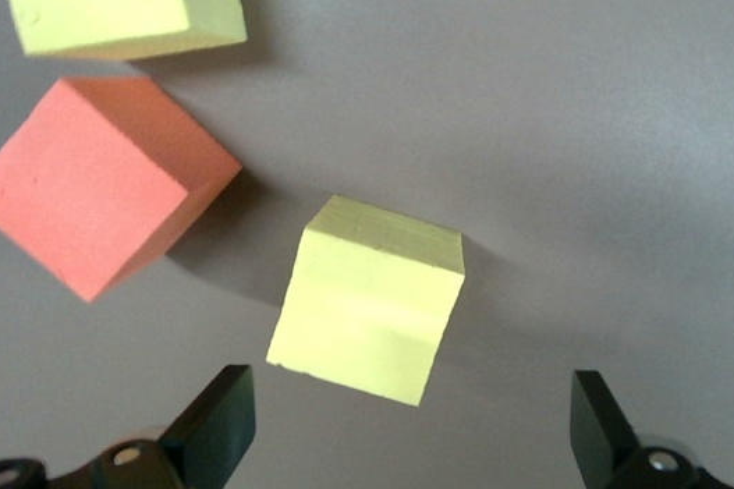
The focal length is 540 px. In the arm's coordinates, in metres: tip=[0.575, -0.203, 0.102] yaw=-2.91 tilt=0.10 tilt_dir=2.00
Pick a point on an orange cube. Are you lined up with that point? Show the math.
Orange cube: at (100, 184)
Going straight down, the gripper lands at: (418, 329)
Offset right in the picture ≈ -0.115 m
Offset up in the picture ≈ 0.061 m
Picture right, in the arm's axes = (cos(yaw), sin(yaw)) = (cos(-2.91), sin(-2.91)) = (-0.973, -0.230)
Picture up, in the arm's axes = (-sin(yaw), cos(yaw)) = (0.230, -0.973)
Move = offset right × picture right + offset up × picture up = -0.115 × (-0.973, -0.230) + 0.061 × (0.230, -0.973) = (0.126, -0.033) m
Goal = tip + move = (0.575, -0.203) + (0.126, -0.033) = (0.701, -0.236) m
Distance to move = √(0.126² + (-0.033)²) = 0.130 m
Lined up (within 0.02 m)? 0.130 ≥ 0.02, so no
